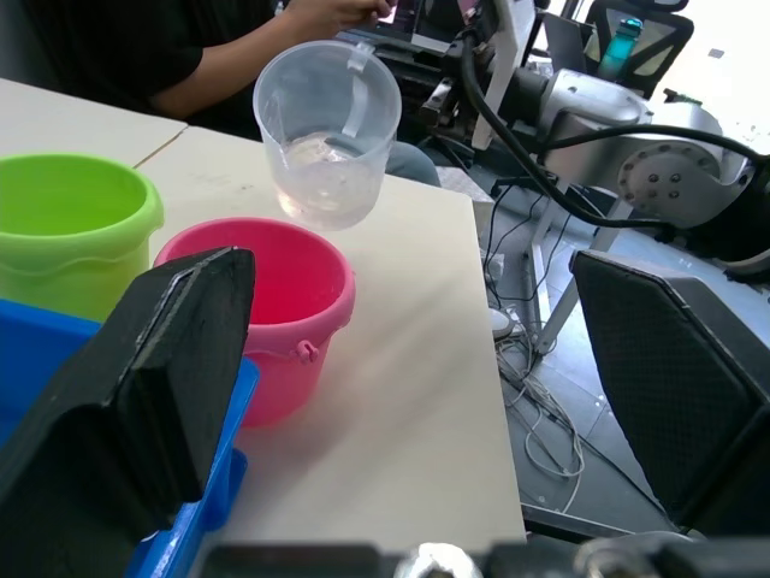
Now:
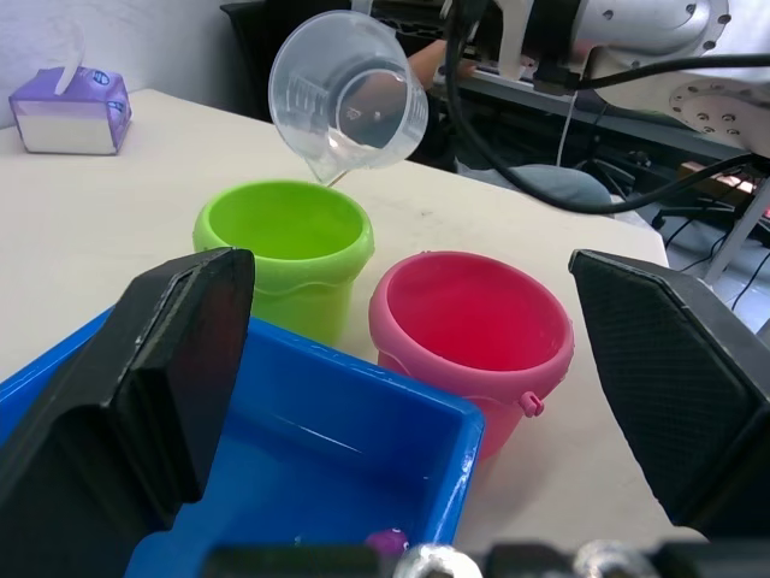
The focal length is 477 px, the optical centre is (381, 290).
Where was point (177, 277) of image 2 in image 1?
on the gripper
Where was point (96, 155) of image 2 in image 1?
out of view
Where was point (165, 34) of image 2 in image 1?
out of view
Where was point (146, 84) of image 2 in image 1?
out of view
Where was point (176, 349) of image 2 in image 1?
on the gripper
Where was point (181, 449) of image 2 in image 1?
on the gripper
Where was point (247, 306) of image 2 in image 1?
on the gripper
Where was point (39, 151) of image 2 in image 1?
out of view
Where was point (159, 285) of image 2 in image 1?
on the gripper
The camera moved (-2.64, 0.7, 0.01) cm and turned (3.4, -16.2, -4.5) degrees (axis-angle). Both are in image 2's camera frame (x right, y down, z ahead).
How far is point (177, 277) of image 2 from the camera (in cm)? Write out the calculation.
Same point in image 1: it moves with the camera, so can't triangulate
Depth by eye ≈ 7.2 cm
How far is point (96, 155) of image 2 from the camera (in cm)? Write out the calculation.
Same point in image 1: out of view, so can't triangulate
Depth by eye ≈ 59.7 cm
